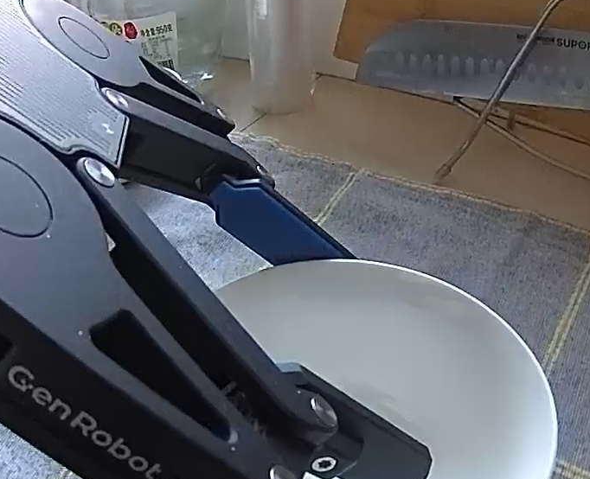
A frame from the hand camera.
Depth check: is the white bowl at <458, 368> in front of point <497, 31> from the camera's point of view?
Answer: Yes.
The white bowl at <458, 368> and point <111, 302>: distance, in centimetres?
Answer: 10.6
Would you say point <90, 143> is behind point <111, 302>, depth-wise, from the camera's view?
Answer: Yes.
